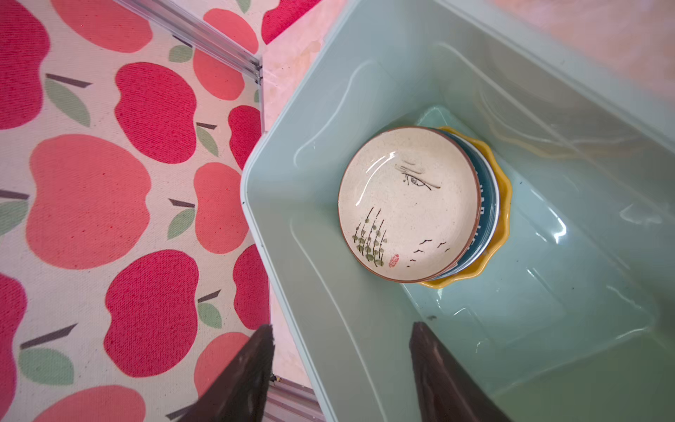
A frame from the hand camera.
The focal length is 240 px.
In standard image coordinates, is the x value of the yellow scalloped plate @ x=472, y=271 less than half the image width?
no
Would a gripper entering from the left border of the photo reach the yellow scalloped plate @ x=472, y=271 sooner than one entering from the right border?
no
